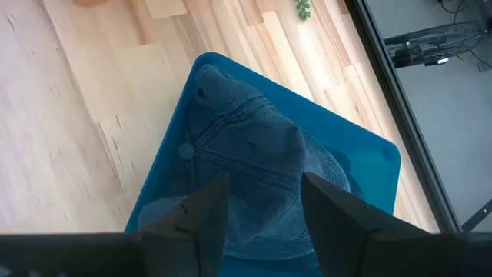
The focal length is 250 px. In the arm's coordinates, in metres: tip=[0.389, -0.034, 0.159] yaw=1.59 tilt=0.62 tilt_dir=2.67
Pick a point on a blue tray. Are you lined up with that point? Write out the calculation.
Blue tray: pixel (377, 166)
Going straight down, the gripper lands at: (202, 183)
Offset right in the picture ≈ 0.206 m
Offset up in the picture ≈ 0.021 m
Picture right, in the arm's axes = (cos(yaw), sin(yaw)) = (cos(1.59), sin(1.59)) = (-0.019, 1.000)
Picture up, in the arm's axes = (-sin(yaw), cos(yaw)) = (-1.000, -0.019)
Move = offset right · picture right + offset up · picture up = 0.206 · (-0.019, 1.000) + 0.021 · (-1.000, -0.019) = (-0.025, 0.206) m
New position = tip + move = (0.389, -0.034) + (-0.025, 0.206) = (0.364, 0.172) m
Distance to move = √((-0.025)² + 0.206²) = 0.208 m
Lined up (within 0.02 m)? 0.208 ≥ 0.02, so no
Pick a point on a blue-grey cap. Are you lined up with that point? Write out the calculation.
Blue-grey cap: pixel (254, 185)
Going straight down, the gripper lands at: (202, 183)
Offset right in the picture ≈ 0.035 m
Offset up in the picture ≈ -0.002 m
Picture right, in the arm's axes = (cos(yaw), sin(yaw)) = (cos(1.59), sin(1.59)) = (-0.019, 1.000)
Picture up, in the arm's axes = (-sin(yaw), cos(yaw)) = (-1.000, -0.019)
Move = offset right · picture right + offset up · picture up = 0.035 · (-0.019, 1.000) + (-0.002) · (-1.000, -0.019) = (0.001, 0.035) m
New position = tip + move = (0.389, -0.034) + (0.001, 0.035) = (0.390, 0.001) m
Distance to move = √(0.001² + 0.035²) = 0.035 m
Lined up (within 0.02 m)? 0.035 ≥ 0.02, so no
